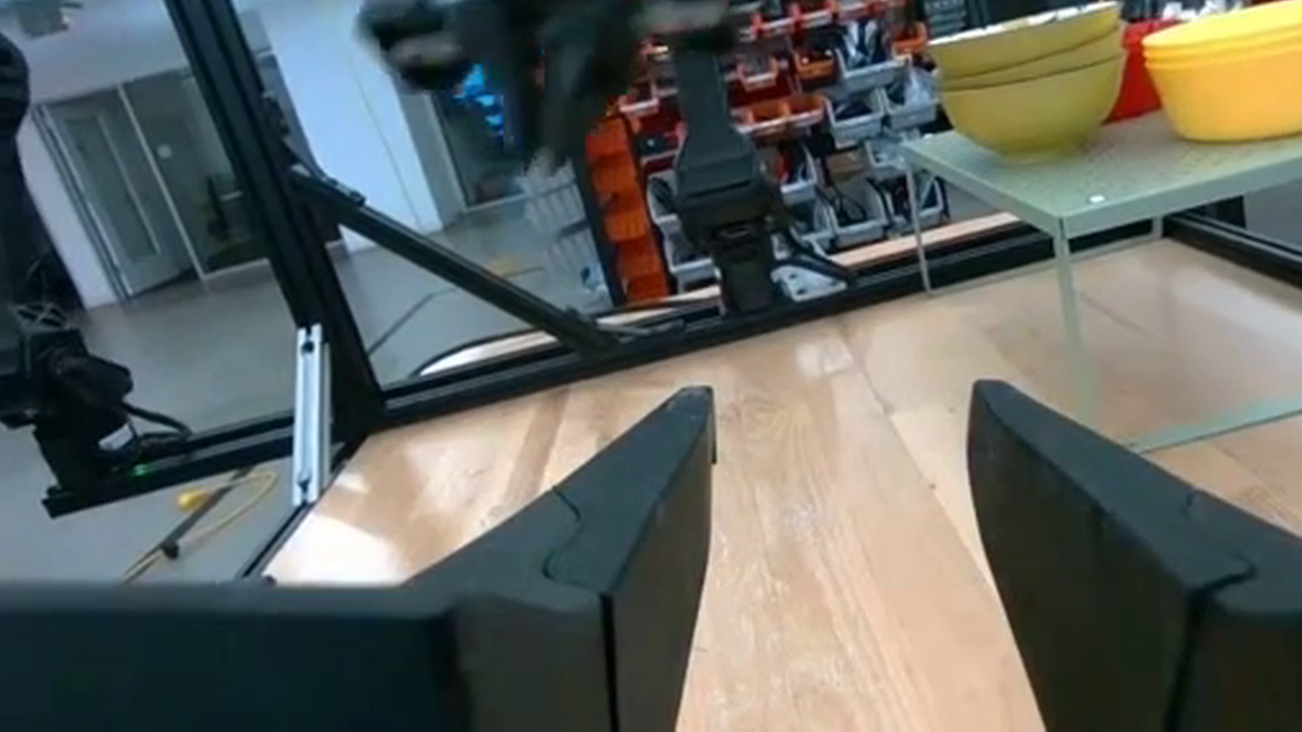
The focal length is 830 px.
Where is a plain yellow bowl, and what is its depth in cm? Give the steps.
Position in the image: (1038, 116)
Edge pixels: (958, 131), (1116, 99)
Size in pixels = √((1116 − 958)² + (131 − 99)²) = 161 px
Real size ≈ 9.3 cm
Distance from the camera = focal length × real size / size in pixels = 830 × 9.3 / 161 = 47.9 cm
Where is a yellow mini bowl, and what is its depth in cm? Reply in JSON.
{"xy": [1290, 16], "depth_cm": 40.1}
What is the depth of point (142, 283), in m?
4.618
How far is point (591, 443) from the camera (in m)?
0.601
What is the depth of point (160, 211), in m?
4.580
